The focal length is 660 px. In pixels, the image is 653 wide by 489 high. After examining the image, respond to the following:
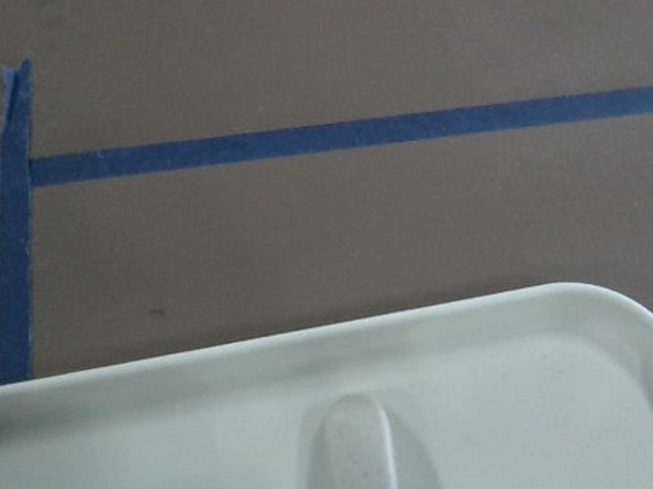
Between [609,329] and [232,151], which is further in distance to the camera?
[232,151]

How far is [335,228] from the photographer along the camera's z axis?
206 mm

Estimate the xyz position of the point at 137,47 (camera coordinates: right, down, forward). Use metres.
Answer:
(-0.063, -0.066, 0.228)

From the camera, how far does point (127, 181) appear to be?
0.693 ft

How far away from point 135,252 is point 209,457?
65 mm

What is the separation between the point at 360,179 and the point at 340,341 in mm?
54

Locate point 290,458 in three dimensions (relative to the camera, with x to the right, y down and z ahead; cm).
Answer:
(-1.0, 5.9, 18.1)

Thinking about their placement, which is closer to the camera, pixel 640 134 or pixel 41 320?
pixel 41 320

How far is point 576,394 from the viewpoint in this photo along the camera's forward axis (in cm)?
18.6

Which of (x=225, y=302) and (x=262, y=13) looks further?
(x=262, y=13)

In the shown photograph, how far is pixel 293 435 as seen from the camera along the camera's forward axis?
0.183 m

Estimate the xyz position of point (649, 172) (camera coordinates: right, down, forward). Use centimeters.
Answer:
(10.5, -2.4, 21.2)

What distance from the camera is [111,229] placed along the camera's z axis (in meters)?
0.206

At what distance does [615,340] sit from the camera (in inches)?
7.41

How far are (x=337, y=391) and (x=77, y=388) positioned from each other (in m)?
0.071

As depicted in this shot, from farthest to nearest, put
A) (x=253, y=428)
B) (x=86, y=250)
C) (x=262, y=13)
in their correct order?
(x=262, y=13) > (x=86, y=250) > (x=253, y=428)

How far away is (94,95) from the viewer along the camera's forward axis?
8.74 inches

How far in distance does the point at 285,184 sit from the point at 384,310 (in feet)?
0.168

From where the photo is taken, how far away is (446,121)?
218 millimetres

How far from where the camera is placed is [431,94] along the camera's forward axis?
0.727 ft

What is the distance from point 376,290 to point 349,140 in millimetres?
52

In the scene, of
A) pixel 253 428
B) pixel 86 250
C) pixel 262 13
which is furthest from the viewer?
pixel 262 13

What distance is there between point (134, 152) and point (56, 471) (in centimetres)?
9.7
